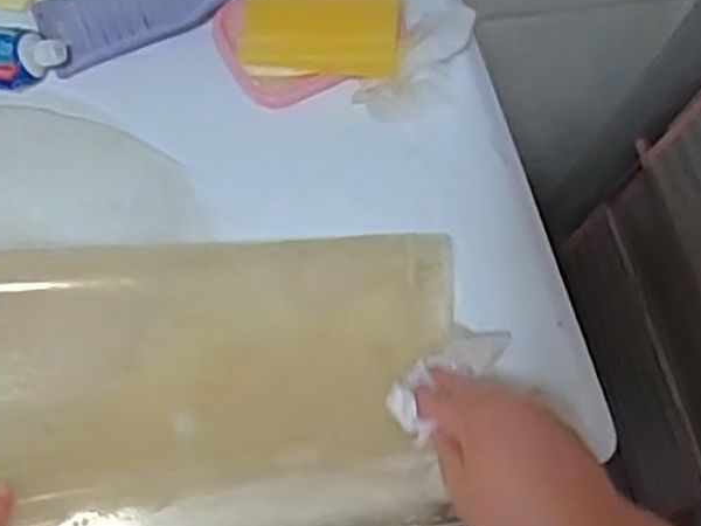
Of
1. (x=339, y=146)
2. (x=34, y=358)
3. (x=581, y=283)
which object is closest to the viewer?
(x=34, y=358)

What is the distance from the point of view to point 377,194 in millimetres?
615

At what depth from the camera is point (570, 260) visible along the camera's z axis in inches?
44.33

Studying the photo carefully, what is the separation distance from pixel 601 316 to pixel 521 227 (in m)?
0.557

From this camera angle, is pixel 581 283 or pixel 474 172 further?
pixel 581 283

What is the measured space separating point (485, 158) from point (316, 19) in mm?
158

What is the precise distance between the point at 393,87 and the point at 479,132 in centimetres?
7.0

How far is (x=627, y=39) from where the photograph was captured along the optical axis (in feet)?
2.920

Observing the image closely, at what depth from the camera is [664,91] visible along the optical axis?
870 mm

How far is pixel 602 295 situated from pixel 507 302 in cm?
55.8

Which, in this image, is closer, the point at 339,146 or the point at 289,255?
the point at 289,255

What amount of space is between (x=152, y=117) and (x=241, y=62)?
0.075m

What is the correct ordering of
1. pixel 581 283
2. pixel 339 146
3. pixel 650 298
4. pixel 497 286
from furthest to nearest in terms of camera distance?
pixel 581 283
pixel 650 298
pixel 339 146
pixel 497 286

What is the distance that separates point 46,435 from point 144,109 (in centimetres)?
25.6

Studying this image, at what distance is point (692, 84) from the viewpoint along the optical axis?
83.3 cm

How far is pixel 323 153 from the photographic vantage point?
62.9cm

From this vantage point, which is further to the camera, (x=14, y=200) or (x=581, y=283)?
(x=581, y=283)

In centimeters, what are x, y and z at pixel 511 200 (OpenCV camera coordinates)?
(10.5, -4.1, 58.3)

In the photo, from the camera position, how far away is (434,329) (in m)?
0.556

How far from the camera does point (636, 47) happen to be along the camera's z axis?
0.892 metres

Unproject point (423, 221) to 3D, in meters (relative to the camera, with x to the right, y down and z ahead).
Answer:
(0.049, -0.028, 0.599)

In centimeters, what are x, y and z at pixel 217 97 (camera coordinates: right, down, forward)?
(-9.7, -12.1, 64.8)

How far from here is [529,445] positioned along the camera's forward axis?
431 millimetres
